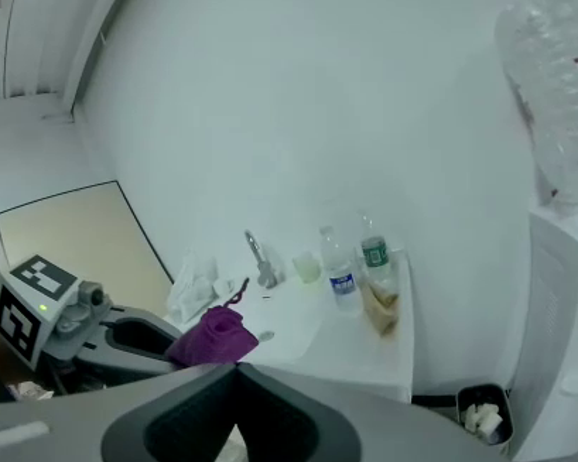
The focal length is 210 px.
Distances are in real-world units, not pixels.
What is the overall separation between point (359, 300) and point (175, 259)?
1.175m

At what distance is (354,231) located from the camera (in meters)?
0.740

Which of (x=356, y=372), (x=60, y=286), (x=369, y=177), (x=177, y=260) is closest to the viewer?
(x=60, y=286)

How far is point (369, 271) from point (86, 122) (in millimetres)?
2397

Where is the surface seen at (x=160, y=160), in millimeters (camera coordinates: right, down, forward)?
(-704, -420, 1045)

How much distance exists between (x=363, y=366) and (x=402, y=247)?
457mm

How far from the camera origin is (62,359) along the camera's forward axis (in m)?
0.087

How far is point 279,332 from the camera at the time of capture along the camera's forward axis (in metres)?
0.767

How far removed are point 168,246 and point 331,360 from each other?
1.238 meters

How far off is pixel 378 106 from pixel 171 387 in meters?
0.763

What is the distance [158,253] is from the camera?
4.354ft

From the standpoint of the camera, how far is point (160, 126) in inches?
38.37

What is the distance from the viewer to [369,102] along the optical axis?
608 millimetres

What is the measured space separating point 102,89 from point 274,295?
1.932 meters

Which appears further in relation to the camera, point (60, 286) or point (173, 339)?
point (173, 339)

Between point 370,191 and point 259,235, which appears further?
point 259,235

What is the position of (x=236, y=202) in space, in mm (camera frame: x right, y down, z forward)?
(-225, -127, 914)

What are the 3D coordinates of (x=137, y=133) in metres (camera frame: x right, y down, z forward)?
(-0.893, -0.635, 1.061)

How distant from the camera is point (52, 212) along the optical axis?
860 millimetres

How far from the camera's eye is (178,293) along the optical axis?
0.879m

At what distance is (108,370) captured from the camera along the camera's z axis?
0.107 meters

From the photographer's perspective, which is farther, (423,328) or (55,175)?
(55,175)

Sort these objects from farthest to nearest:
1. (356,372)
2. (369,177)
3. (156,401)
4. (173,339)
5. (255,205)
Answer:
(255,205), (369,177), (356,372), (173,339), (156,401)
